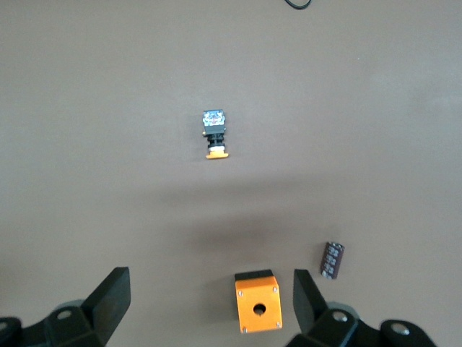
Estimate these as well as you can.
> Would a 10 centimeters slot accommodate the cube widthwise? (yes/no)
yes
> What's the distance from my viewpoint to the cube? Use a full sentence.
The distance from the camera to the cube is 46.7 centimeters.
